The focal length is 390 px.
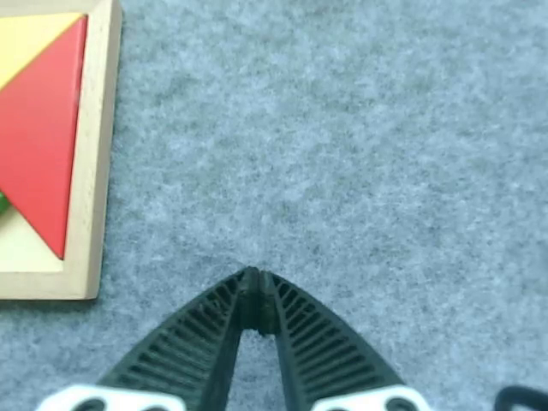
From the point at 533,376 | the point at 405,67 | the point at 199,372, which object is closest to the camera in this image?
the point at 199,372

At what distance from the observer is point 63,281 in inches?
5.35

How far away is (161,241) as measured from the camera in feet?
0.477

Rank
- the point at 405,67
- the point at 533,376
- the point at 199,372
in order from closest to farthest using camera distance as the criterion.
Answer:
1. the point at 199,372
2. the point at 533,376
3. the point at 405,67

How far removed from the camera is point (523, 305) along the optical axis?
0.435ft

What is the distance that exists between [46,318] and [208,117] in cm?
9.6

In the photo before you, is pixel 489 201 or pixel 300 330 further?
pixel 489 201

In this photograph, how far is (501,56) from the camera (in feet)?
0.483

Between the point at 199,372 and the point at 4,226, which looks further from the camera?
the point at 4,226

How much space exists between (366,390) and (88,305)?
10.9 centimetres

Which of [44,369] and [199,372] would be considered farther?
[44,369]

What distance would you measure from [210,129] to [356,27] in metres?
0.071

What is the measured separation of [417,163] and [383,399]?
9.2 centimetres

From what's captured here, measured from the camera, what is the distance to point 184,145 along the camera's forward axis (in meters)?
0.151

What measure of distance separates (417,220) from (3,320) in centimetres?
15.8

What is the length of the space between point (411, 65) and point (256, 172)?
0.073 metres

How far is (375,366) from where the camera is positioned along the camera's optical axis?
8.6 centimetres

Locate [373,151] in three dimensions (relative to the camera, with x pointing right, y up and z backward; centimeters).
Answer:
(3.4, 2.1, -14.6)

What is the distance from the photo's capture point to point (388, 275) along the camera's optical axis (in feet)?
0.452

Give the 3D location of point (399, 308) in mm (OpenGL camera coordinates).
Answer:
(40, -36, -136)

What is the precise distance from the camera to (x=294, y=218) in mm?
143

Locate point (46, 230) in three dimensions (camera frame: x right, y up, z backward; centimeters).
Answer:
(-8.5, -0.9, -13.9)

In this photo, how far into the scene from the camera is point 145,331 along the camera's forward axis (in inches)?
5.52
